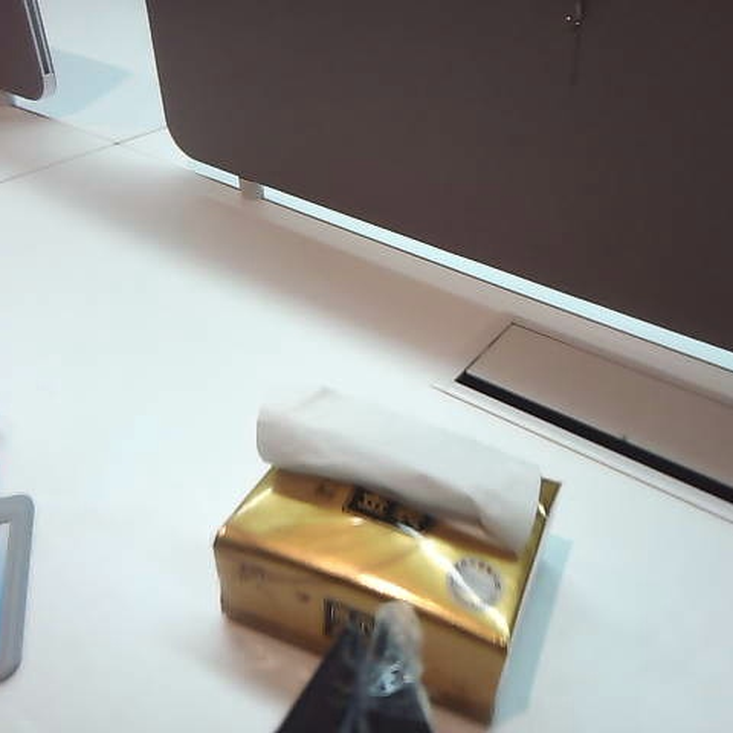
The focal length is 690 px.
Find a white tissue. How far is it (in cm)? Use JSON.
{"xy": [316, 431], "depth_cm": 31.1}
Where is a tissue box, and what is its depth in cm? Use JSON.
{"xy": [313, 550], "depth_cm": 29.7}
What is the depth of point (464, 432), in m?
0.453
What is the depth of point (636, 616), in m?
0.354
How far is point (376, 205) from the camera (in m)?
0.613
